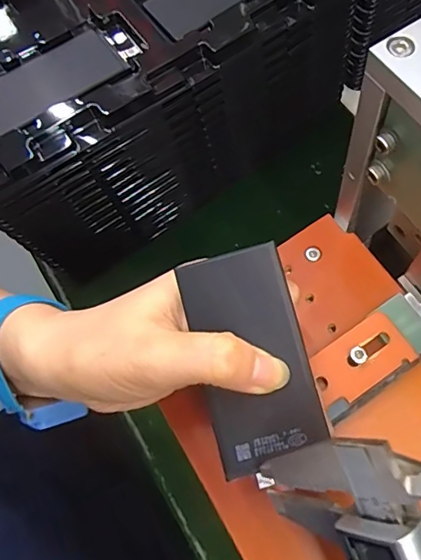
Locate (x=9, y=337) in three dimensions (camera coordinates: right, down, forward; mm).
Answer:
(-92, 24, 255)

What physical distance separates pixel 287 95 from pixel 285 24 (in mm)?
66

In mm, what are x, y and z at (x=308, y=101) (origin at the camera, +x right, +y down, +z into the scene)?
(77, -140, 373)

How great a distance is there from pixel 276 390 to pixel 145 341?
0.06 metres

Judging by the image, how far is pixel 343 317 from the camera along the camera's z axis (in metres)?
0.27

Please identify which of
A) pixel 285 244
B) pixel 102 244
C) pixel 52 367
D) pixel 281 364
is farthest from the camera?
pixel 102 244

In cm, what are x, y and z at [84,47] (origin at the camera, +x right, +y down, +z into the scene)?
(-7.9, -15.0, 31.4)

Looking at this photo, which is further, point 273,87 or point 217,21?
point 273,87

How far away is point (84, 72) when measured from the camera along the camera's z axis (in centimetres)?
32.9

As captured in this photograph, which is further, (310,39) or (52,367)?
(310,39)

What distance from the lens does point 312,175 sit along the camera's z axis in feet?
1.43

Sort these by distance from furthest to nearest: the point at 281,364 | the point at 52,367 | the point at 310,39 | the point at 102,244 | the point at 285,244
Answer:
the point at 102,244 > the point at 310,39 > the point at 285,244 > the point at 52,367 > the point at 281,364

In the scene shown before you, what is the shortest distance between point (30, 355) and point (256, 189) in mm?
248

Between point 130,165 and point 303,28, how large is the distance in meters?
0.14

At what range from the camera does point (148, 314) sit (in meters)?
0.22

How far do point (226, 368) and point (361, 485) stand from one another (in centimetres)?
5.9

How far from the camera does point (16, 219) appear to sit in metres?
0.31

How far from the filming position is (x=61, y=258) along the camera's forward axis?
37.4 cm

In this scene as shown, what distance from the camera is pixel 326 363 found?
257 millimetres

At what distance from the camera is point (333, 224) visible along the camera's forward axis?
29.0 centimetres

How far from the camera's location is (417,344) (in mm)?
254

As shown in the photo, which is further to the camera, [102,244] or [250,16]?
[102,244]

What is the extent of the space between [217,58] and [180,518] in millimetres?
297
